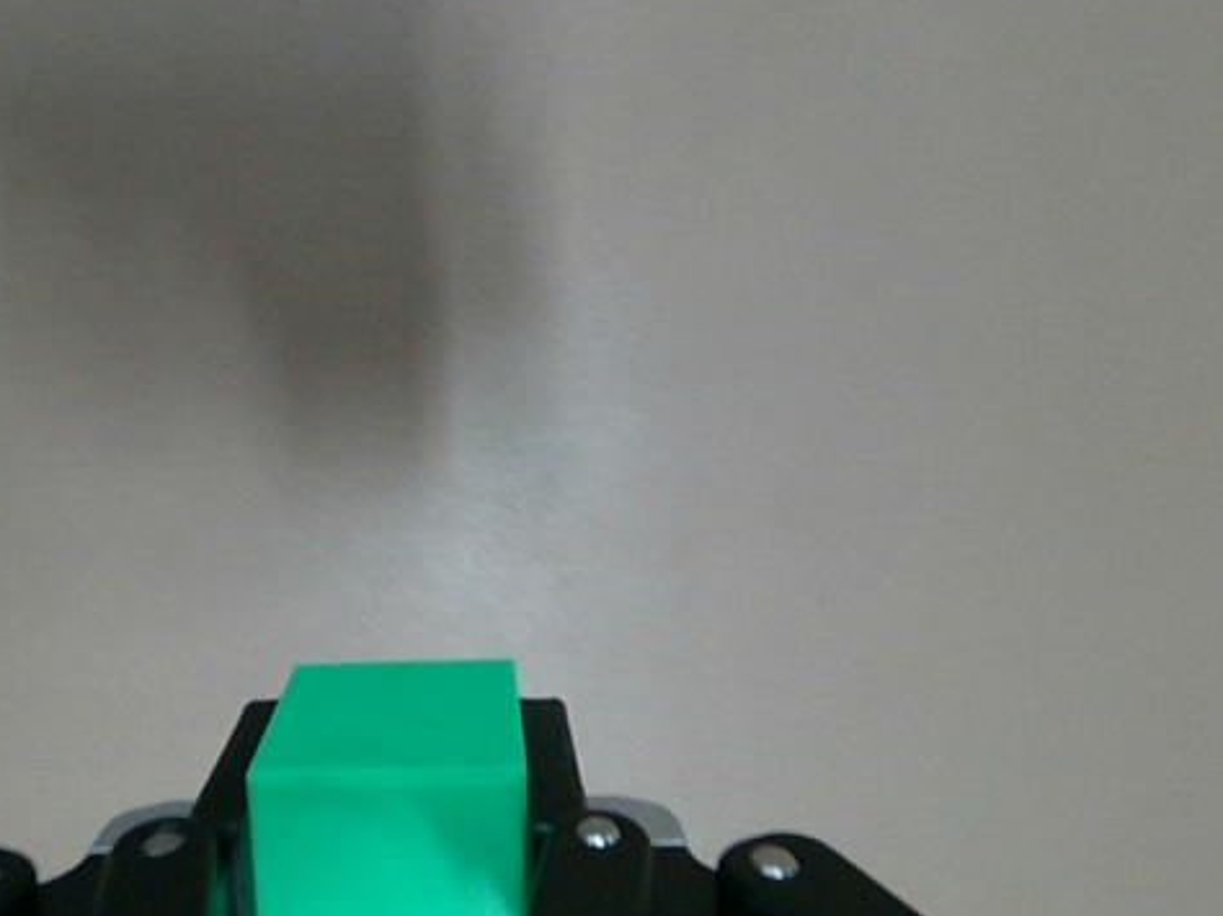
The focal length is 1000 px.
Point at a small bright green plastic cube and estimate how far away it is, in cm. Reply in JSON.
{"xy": [388, 777], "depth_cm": 12.3}
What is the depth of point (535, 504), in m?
0.276
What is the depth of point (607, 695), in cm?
28.5
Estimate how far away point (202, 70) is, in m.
0.256
